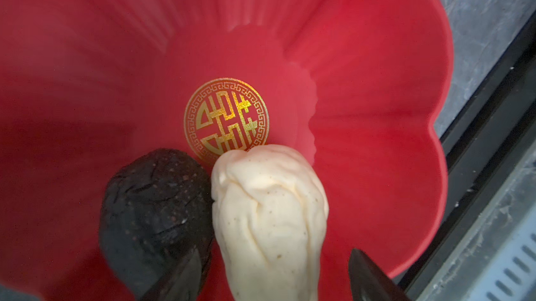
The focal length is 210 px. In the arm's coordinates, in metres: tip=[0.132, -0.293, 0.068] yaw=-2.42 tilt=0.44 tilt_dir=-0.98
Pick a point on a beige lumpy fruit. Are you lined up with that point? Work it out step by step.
Beige lumpy fruit: at (269, 224)
Spot straight below the gripper: (273, 260)
Offset right in the picture ≈ -0.002 m
Offset up in the picture ≈ 0.017 m
Picture right, in the arm's axes = (cos(yaw), sin(yaw)) = (cos(-2.42), sin(-2.42)) = (-0.751, -0.661)
Picture up, in the arm's axes = (-sin(yaw), cos(yaw)) = (0.661, -0.751)
Move = offset right × picture right + offset up × picture up = -0.002 × (-0.751, -0.661) + 0.017 × (0.661, -0.751) = (0.013, -0.011) m
Target = tip + move = (0.132, -0.293) + (0.013, -0.011) = (0.145, -0.304) m
Length of the move = √(0.013² + (-0.011)²) = 0.017 m
Lined up (within 0.02 m)? 0.017 < 0.02, so yes
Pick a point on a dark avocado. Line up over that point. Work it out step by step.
Dark avocado: at (156, 207)
Spot straight below the gripper: (273, 260)
Offset right in the picture ≈ -0.056 m
Offset up in the picture ≈ 0.020 m
Picture right, in the arm's axes = (cos(yaw), sin(yaw)) = (cos(-2.42), sin(-2.42)) = (-0.751, -0.661)
Picture up, in the arm's axes = (-sin(yaw), cos(yaw)) = (0.661, -0.751)
Move = offset right × picture right + offset up × picture up = -0.056 × (-0.751, -0.661) + 0.020 × (0.661, -0.751) = (0.055, 0.022) m
Target = tip + move = (0.132, -0.293) + (0.055, 0.022) = (0.187, -0.271) m
Length of the move = √(0.055² + 0.022²) = 0.059 m
Already lined up (within 0.02 m)? 0.059 ≥ 0.02, so no
